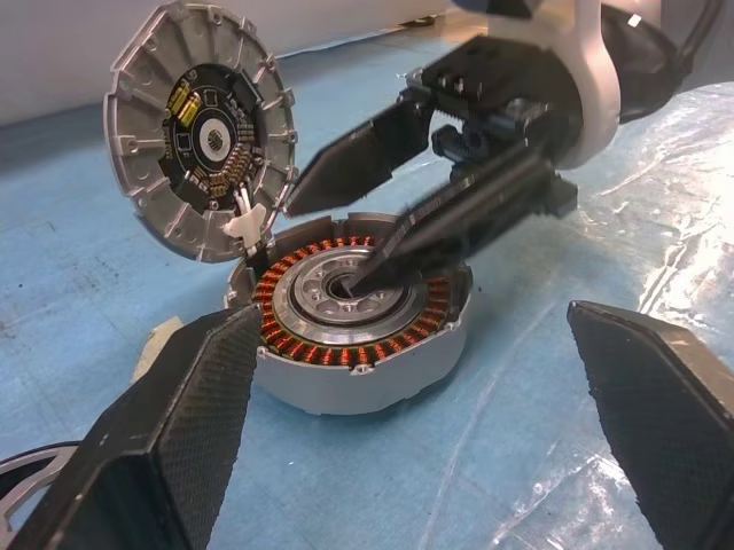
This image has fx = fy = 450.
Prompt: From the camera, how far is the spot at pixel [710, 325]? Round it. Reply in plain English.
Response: The spot at pixel [710, 325] appears at a camera distance of 19 cm.

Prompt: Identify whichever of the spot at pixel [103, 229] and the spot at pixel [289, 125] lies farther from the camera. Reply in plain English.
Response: Ranking the spot at pixel [103, 229] and the spot at pixel [289, 125] by depth, the farther comes out as the spot at pixel [103, 229].

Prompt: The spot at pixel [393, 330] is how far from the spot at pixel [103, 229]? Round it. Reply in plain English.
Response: In the real scene, the spot at pixel [103, 229] and the spot at pixel [393, 330] are separated by 23 cm, point to point.

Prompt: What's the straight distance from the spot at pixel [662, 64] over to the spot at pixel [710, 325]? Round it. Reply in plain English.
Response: The distance of the spot at pixel [662, 64] from the spot at pixel [710, 325] is about 11 cm.

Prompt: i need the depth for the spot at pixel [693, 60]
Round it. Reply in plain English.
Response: From where the picture was taken, the spot at pixel [693, 60] is about 16 cm away.

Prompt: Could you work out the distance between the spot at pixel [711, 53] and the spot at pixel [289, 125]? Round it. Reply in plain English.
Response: The distance from the spot at pixel [711, 53] to the spot at pixel [289, 125] is 17 cm.

